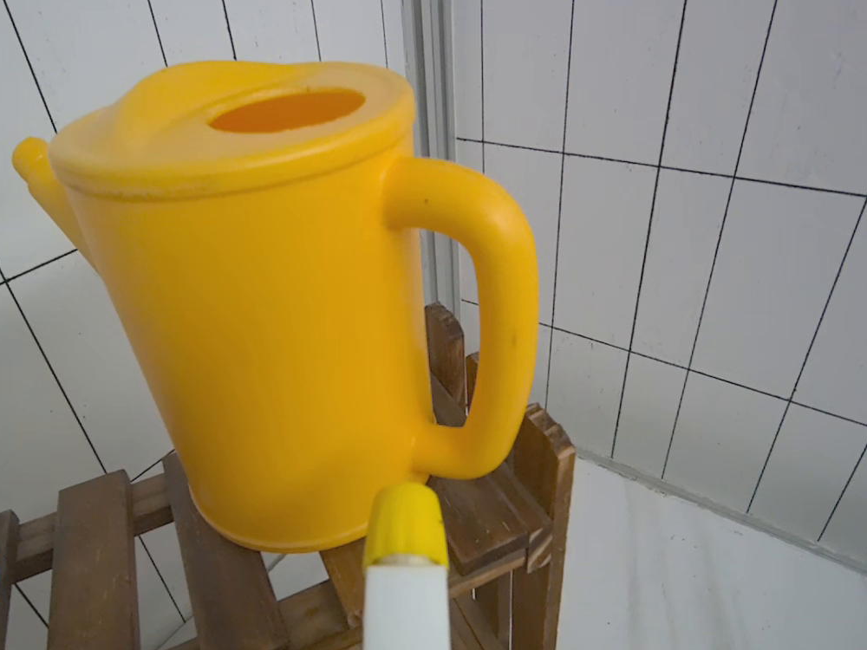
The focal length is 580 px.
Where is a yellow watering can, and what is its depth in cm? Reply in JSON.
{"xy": [243, 194], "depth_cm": 11.6}
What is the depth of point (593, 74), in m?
0.436
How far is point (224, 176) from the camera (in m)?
0.114
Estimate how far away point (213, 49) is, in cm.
36.0
